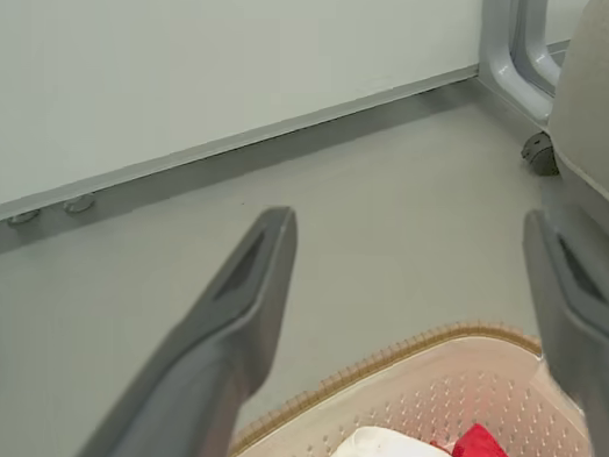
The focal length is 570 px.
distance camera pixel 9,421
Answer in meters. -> 0.578 m
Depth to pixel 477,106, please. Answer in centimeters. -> 84.1 cm
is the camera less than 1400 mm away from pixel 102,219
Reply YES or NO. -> YES
